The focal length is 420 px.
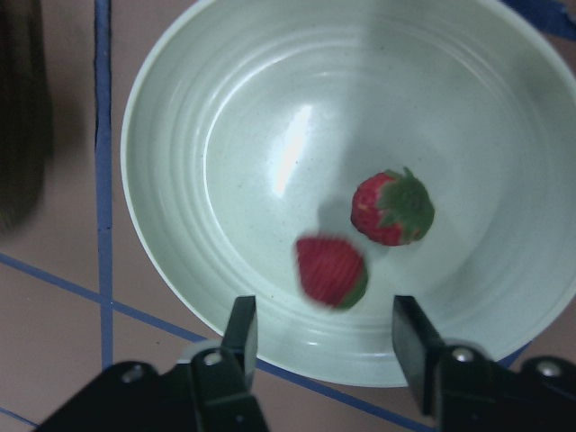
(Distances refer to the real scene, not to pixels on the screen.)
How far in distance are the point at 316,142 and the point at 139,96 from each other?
76 millimetres

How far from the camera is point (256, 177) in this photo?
7.79 inches

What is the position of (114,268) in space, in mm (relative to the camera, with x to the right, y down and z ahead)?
(-115, 35, 269)

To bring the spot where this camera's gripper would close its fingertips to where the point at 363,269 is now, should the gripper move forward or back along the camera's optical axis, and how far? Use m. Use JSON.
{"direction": "forward", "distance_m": 0.037}

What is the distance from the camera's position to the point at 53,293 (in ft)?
0.993

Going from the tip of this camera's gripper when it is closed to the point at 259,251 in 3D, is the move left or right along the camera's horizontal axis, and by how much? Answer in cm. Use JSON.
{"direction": "left", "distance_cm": 3.0}

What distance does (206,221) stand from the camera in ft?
0.711

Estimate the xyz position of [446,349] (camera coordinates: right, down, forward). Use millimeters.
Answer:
(40, 36, 112)

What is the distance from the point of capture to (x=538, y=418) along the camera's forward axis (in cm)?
9.5

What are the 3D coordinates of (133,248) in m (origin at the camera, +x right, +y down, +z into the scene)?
(-0.097, 0.021, 0.255)

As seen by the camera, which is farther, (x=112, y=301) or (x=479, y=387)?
(x=112, y=301)

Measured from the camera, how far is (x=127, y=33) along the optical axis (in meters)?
0.186

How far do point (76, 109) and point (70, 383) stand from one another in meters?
0.265

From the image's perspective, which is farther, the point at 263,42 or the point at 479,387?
the point at 263,42

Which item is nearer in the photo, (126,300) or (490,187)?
(490,187)

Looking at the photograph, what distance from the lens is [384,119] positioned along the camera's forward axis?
169mm

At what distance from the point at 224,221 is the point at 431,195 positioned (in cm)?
10.1

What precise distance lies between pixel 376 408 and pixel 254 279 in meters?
0.122

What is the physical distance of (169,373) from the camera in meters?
0.112

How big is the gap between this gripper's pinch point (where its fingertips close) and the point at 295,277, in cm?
6.4

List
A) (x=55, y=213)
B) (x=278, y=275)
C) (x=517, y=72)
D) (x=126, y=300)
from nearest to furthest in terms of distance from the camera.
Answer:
(x=517, y=72) → (x=278, y=275) → (x=55, y=213) → (x=126, y=300)

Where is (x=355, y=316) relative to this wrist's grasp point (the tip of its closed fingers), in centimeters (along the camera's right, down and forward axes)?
(2.0, 1.5, 6.4)

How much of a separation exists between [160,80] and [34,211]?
0.149 m

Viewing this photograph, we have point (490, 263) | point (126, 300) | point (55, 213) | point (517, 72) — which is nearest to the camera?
point (517, 72)

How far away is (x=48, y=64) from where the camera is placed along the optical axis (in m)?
0.205

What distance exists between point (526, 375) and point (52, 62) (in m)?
0.230

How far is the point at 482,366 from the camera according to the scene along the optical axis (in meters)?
0.104
